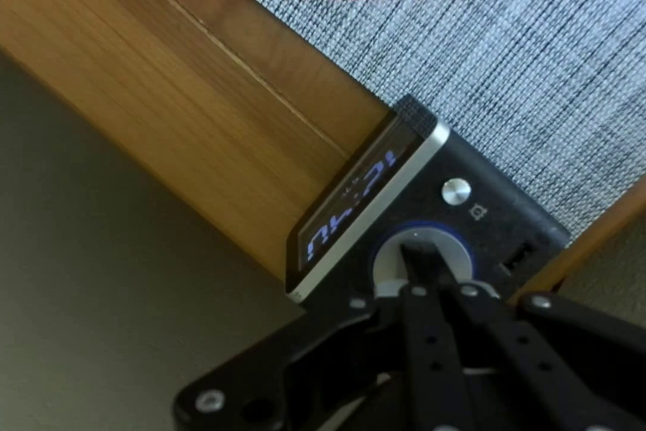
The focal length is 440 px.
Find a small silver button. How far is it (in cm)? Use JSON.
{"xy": [456, 191], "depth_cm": 16.5}
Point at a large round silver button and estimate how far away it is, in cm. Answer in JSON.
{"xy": [390, 257], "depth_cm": 17.2}
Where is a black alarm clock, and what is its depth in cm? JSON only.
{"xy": [500, 216], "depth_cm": 16.6}
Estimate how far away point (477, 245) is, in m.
0.170
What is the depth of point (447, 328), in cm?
10.2
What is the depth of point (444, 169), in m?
0.163
